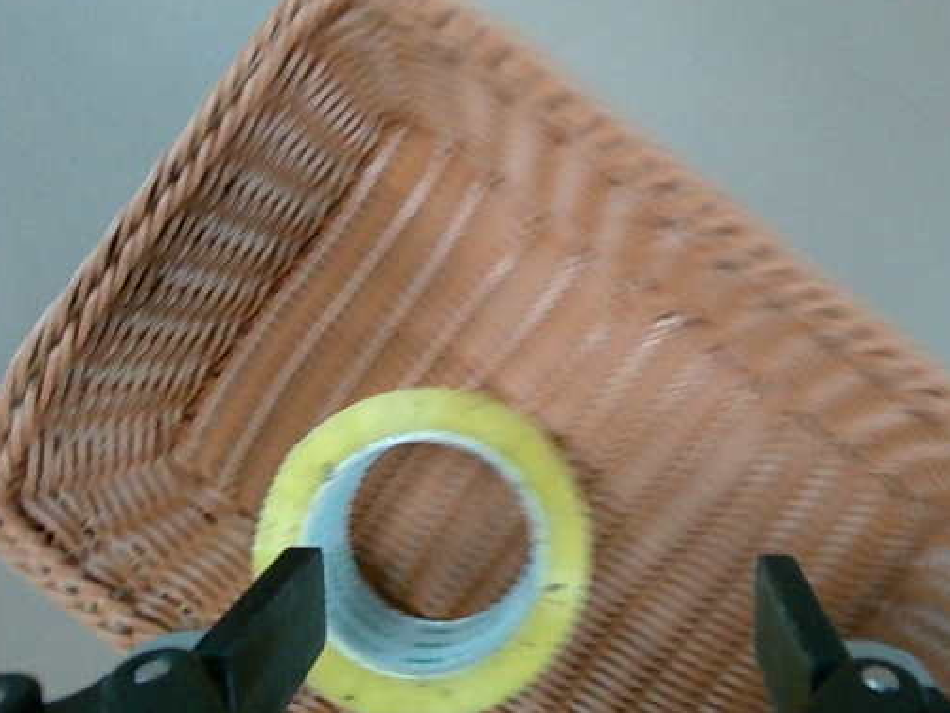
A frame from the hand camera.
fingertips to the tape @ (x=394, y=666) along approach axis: 77 mm
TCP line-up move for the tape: 55 mm to the left, 63 mm down
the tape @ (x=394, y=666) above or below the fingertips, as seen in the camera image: below
